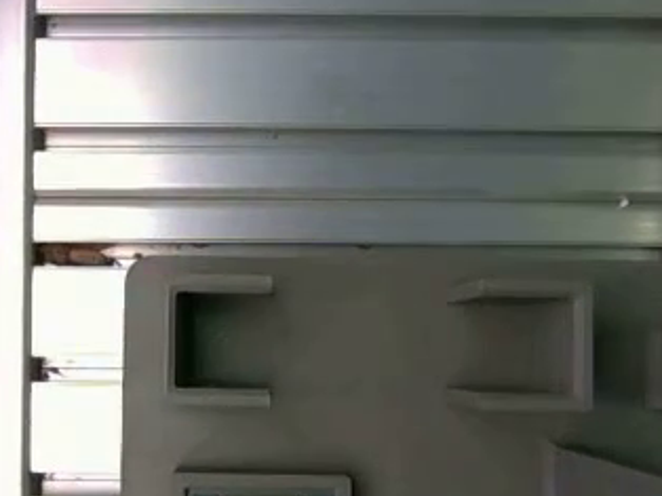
camera depth of point (39, 309) (millimeters)	277
the grey fixture plate @ (380, 414) depth estimate (millimeters)	282
sensor-to-point (561, 237) distance (millimeters)	303
point (469, 273) distance from viewpoint (millimeters)	292
point (553, 359) depth (millimeters)	267
